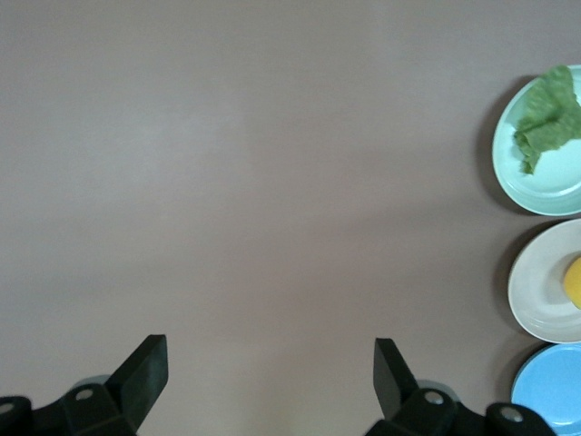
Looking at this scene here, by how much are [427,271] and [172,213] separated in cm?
39.7

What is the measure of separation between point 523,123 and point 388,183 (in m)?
0.193

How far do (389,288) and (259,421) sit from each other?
322mm

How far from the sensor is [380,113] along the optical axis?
0.490 meters

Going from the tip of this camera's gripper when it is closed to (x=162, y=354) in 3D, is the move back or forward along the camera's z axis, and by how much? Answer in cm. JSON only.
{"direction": "back", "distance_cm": 1.8}

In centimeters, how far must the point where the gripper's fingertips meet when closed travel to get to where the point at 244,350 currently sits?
43.9

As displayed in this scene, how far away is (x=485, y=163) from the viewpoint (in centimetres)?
50.4

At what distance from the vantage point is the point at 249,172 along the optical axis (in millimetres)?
510

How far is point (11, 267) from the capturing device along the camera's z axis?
0.546 m

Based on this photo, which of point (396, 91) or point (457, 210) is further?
point (457, 210)

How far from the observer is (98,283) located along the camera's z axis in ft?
1.805

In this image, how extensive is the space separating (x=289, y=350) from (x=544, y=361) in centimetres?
40.8

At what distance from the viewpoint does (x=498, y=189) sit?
0.512 m

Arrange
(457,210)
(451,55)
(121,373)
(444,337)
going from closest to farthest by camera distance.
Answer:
1. (121,373)
2. (451,55)
3. (457,210)
4. (444,337)

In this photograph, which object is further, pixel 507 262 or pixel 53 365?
pixel 53 365

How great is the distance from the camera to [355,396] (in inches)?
23.17

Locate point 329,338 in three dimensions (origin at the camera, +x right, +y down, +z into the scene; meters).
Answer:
(0.059, 0.187, 0.566)

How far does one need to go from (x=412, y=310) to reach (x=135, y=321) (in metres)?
0.442

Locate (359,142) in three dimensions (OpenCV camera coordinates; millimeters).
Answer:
(94, -113, 499)

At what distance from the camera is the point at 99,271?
21.46 inches

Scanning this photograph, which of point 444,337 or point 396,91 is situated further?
point 444,337

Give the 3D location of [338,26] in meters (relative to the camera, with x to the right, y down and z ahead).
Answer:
(0.060, -0.261, 0.467)

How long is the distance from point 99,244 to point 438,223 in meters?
0.514

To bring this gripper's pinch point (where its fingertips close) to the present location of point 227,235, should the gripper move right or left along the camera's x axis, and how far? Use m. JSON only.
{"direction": "left", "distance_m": 0.089}

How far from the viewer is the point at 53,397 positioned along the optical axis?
595 millimetres

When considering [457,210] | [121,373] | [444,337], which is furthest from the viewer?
[444,337]

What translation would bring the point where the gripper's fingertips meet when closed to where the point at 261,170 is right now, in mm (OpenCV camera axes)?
(-35, -137, 345)
